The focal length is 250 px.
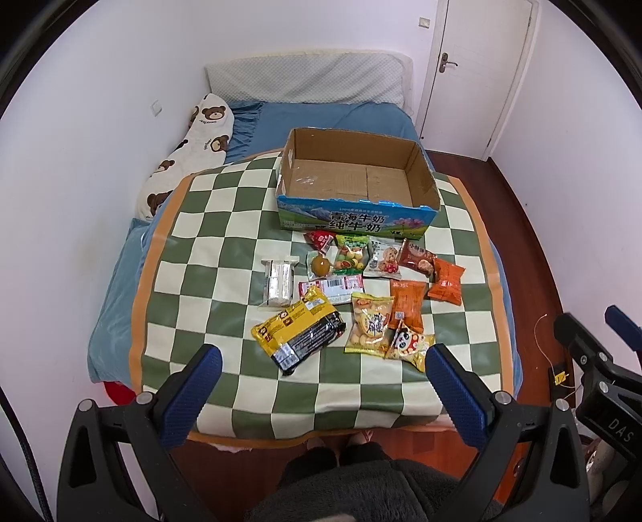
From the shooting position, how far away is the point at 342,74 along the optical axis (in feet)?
4.425

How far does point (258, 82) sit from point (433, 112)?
1.466m

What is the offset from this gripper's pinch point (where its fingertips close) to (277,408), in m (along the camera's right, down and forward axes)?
(-0.074, 0.187, 0.223)

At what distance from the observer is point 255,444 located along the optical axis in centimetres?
36.1

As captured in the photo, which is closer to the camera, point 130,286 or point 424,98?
point 130,286

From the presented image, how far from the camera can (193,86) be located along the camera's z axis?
1.146 metres

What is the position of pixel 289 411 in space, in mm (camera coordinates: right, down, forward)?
(-55, 227, 353)

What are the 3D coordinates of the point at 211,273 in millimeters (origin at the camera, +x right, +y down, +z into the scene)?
(-217, 2, 442)

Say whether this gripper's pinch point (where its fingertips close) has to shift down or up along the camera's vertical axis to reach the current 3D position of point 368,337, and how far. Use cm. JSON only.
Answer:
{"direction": "down", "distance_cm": 7.5}

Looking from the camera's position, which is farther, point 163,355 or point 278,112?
point 278,112

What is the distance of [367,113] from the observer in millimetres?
1507

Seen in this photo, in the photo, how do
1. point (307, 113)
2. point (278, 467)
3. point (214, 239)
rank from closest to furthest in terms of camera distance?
1. point (214, 239)
2. point (278, 467)
3. point (307, 113)

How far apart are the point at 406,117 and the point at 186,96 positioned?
1559 millimetres

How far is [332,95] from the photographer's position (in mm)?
1500

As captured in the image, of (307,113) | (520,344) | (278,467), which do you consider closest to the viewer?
(278,467)

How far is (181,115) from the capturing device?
1081mm

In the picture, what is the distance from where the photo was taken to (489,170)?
1.972 meters

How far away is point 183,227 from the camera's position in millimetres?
477

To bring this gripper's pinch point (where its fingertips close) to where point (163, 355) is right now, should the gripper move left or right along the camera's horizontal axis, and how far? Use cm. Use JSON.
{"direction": "left", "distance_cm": 30.0}

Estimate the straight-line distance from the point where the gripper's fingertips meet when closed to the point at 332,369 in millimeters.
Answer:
282

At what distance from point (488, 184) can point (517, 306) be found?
122.7 cm

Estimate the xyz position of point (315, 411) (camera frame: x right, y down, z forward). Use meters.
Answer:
(-0.013, 0.226, 0.353)

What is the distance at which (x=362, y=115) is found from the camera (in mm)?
1494

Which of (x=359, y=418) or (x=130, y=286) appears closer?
(x=359, y=418)

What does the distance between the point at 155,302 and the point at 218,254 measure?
168mm

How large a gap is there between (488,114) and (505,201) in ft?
2.795

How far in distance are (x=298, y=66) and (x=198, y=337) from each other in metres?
1.820
